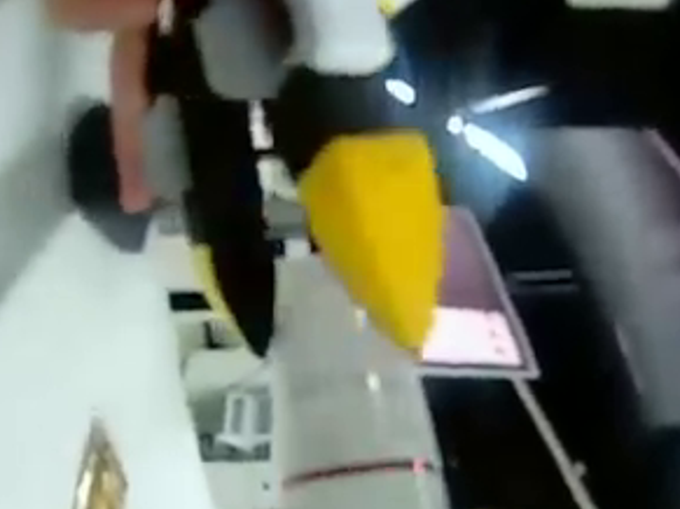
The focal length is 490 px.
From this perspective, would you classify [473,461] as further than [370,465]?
Yes

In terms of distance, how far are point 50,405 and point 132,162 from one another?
0.339 feet

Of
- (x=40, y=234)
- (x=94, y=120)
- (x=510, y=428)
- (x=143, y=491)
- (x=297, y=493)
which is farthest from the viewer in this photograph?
(x=510, y=428)

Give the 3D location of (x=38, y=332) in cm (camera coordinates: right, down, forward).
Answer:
(-12.1, 2.8, 16.7)

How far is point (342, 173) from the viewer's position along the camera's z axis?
11.6cm

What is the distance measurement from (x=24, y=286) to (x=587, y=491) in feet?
10.778

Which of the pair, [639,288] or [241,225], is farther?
[639,288]

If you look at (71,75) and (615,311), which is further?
(615,311)

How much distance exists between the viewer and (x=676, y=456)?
1.969 m

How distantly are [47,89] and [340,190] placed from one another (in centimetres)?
14.4

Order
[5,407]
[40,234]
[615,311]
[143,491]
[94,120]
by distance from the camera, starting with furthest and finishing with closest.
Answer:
[615,311] → [143,491] → [94,120] → [40,234] → [5,407]

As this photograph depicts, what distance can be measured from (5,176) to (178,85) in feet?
0.229

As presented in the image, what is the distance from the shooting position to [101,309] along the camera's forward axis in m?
0.243

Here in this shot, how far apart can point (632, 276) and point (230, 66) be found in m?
0.700

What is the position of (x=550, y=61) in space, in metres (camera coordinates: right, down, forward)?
(1.381, -1.344, 2.916)

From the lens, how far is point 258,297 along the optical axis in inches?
6.88

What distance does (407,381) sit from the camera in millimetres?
137

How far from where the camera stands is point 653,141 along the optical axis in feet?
2.761

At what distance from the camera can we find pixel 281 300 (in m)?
0.171

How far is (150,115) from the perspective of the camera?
16.1cm

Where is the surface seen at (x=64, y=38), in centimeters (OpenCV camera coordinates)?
(-12.3, -9.9, 17.8)

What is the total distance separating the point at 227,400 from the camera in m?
3.372

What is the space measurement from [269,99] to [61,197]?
0.425 ft
